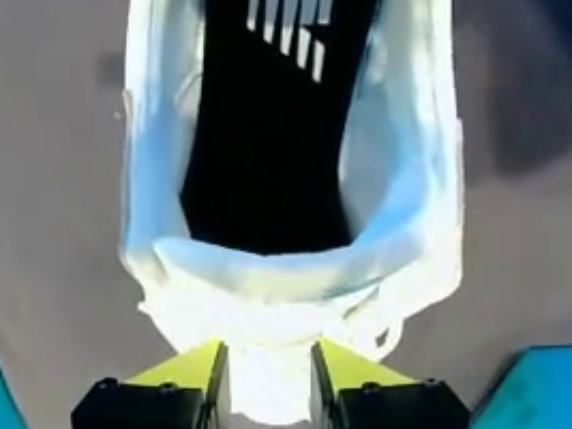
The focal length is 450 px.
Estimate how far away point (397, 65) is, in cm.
12.8
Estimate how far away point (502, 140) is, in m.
0.21
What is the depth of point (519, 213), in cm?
22.3
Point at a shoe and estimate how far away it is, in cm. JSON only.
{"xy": [292, 136], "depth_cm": 17.1}
